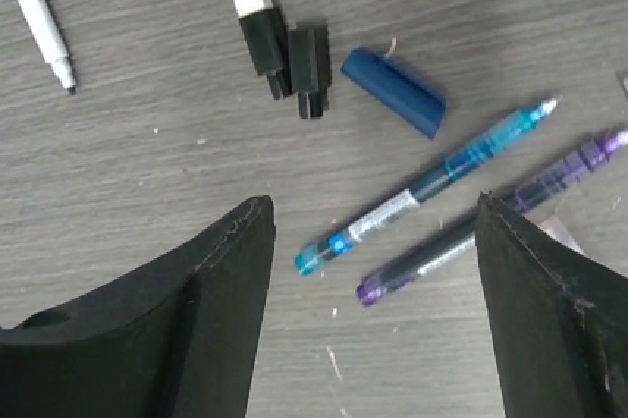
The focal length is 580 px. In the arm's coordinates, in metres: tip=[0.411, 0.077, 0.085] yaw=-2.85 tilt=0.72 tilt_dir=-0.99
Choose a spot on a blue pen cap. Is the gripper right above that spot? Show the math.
Blue pen cap: pixel (404, 93)
Going straight down, the gripper lands at: (418, 148)
Error right in the image ≈ -0.004 m
Error up in the image ≈ 0.022 m
Image right, in the arm's axes = (cos(yaw), sin(yaw)) = (cos(-2.85), sin(-2.85)) = (-0.958, -0.287)
Image up, in the arm's axes = (-sin(yaw), cos(yaw)) = (0.287, -0.958)
Move = error right × image right + error up × image up = -0.004 × (-0.958, -0.287) + 0.022 × (0.287, -0.958) = (0.010, -0.020) m
Target = tip + move = (0.411, 0.077) + (0.010, -0.020) = (0.421, 0.057) m
Length of the move = √(0.010² + (-0.020)²) = 0.022 m
Lined up (within 0.02 m)? 0.022 ≥ 0.02, so no
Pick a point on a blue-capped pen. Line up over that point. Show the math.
Blue-capped pen: pixel (524, 121)
Going straight down, the gripper lands at: (418, 148)
Error right in the image ≈ 0.037 m
Error up in the image ≈ 0.013 m
Image right, in the arm's axes = (cos(yaw), sin(yaw)) = (cos(-2.85), sin(-2.85)) = (-0.958, -0.287)
Image up, in the arm's axes = (-sin(yaw), cos(yaw)) = (0.287, -0.958)
Move = error right × image right + error up × image up = 0.037 × (-0.958, -0.287) + 0.013 × (0.287, -0.958) = (-0.032, -0.023) m
Target = tip + move = (0.411, 0.077) + (-0.032, -0.023) = (0.379, 0.054) m
Length of the move = √((-0.032)² + (-0.023)²) = 0.039 m
Already lined up (within 0.02 m)? 0.039 ≥ 0.02, so no
